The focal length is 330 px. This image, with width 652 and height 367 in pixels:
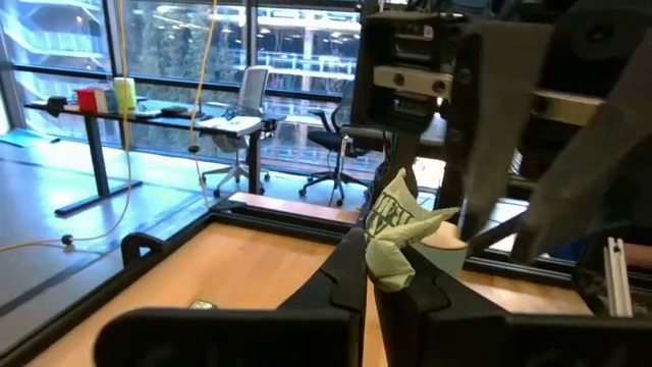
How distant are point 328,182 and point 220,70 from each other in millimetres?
1622

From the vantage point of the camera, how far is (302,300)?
0.06 metres

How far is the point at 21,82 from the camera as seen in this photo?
371.3 centimetres

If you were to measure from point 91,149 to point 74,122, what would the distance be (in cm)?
162.6

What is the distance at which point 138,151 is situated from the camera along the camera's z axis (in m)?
3.59

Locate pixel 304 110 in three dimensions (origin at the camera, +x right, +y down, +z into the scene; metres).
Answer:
(-0.249, -0.762, 3.290)

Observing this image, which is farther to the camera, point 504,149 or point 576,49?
point 576,49

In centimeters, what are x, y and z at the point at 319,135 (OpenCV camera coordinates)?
(-9.0, -48.2, 306.7)

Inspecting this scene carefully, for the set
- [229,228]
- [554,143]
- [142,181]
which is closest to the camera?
[554,143]

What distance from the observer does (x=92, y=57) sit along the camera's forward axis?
3.55 metres

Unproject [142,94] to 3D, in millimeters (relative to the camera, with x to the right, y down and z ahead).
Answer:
(-1959, -972, 3429)

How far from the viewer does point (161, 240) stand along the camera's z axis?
1.925ft

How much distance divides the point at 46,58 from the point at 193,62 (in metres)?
1.80

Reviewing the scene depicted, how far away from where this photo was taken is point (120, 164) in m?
3.33

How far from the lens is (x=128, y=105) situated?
6.655 feet

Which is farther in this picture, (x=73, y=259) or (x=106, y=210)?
(x=106, y=210)

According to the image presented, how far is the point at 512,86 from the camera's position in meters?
0.11

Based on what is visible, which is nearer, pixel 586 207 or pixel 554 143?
pixel 586 207

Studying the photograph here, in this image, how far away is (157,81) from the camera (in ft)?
11.11

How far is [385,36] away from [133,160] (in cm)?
399.9

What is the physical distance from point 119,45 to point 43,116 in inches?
51.45

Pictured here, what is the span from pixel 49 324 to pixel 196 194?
2.65 m

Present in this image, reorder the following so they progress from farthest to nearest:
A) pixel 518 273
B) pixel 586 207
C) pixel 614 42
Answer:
pixel 518 273
pixel 614 42
pixel 586 207
